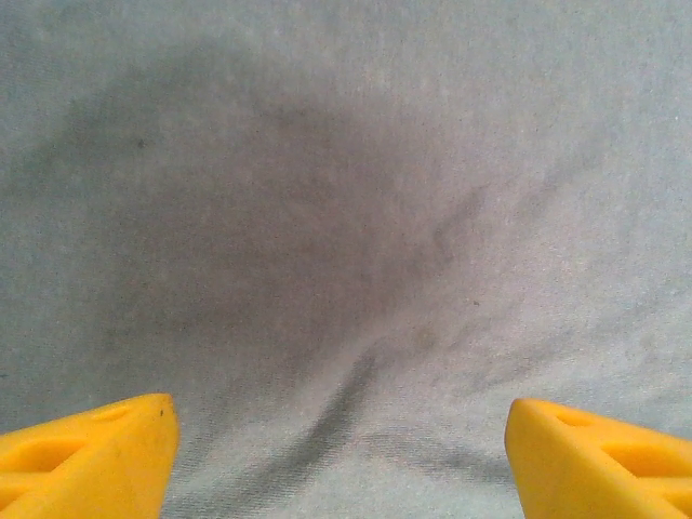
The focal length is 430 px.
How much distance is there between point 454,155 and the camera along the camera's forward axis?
0.479ft

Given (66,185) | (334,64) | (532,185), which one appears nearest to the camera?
(66,185)

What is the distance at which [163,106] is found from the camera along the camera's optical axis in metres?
0.12

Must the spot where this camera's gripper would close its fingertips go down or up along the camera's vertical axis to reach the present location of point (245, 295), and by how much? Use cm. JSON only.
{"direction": "up", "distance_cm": 2.5}

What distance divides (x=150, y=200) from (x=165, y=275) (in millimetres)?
21

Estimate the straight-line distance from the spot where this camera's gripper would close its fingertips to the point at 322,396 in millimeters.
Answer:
37

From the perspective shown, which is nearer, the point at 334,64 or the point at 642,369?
the point at 334,64

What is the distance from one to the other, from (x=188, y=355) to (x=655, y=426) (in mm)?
177

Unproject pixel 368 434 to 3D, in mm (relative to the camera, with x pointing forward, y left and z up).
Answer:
(133, -9, -54)

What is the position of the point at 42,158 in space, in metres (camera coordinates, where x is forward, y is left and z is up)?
(0.111, 0.078, 0.028)

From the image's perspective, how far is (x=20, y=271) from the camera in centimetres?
10.9

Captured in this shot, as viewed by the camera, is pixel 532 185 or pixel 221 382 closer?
pixel 221 382

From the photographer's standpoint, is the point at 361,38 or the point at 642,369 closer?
the point at 361,38

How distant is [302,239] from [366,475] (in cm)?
7.6

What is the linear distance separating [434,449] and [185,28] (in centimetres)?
15.1

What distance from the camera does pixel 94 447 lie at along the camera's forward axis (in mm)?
68

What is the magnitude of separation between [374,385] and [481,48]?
0.12 metres

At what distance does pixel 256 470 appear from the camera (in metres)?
0.12

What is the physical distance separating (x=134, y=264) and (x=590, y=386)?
0.16m

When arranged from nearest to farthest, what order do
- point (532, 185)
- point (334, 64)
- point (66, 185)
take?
1. point (66, 185)
2. point (334, 64)
3. point (532, 185)

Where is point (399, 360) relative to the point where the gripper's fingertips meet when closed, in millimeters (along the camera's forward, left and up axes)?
(43, -19, 3)

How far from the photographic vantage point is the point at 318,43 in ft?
0.44

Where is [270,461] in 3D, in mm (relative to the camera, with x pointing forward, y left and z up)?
(125, 20, -58)

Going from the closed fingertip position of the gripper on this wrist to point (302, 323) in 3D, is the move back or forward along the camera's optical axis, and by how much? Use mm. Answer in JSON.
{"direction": "forward", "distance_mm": 35}

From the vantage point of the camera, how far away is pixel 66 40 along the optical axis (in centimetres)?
11.3

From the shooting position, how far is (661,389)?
0.548ft

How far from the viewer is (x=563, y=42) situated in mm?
160
